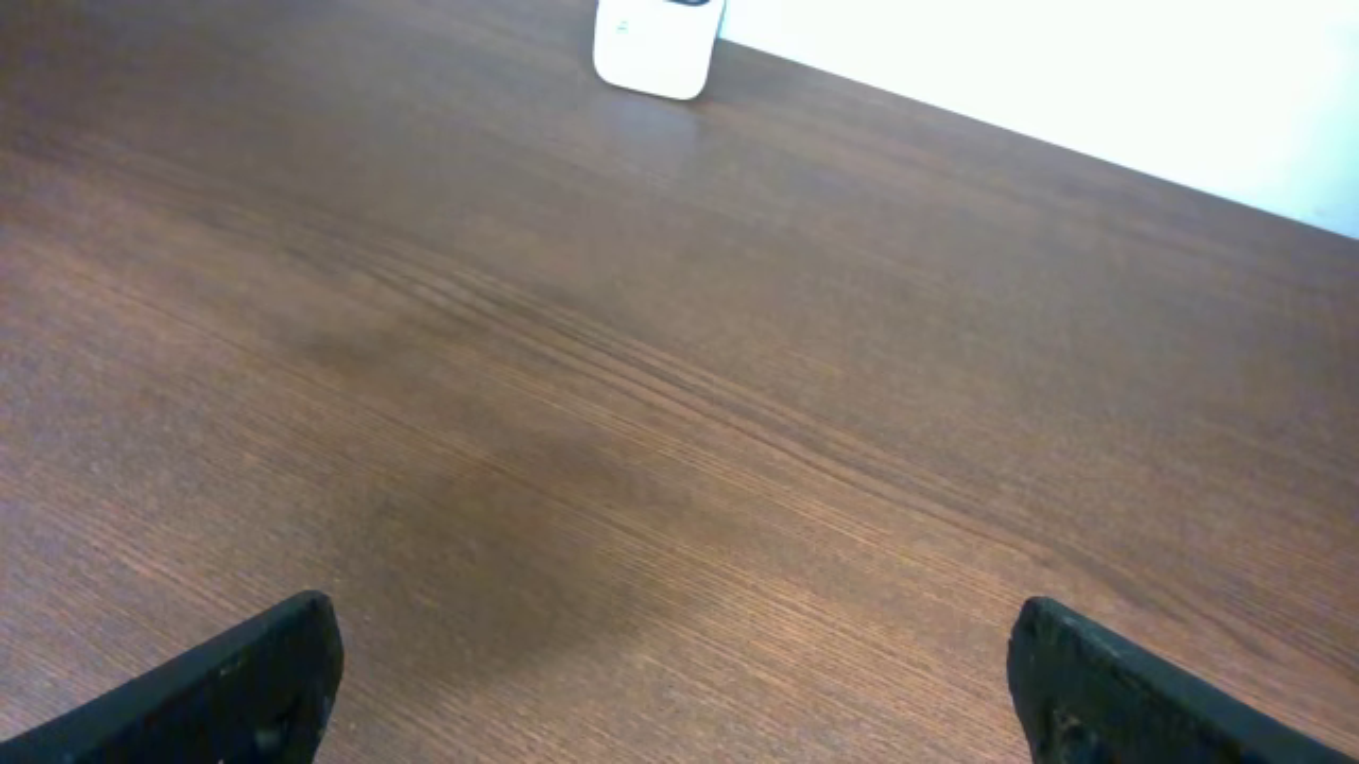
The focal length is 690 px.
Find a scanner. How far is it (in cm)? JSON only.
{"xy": [659, 39], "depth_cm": 52.2}
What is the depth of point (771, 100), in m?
0.57
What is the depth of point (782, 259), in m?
0.44
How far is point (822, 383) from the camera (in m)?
0.37
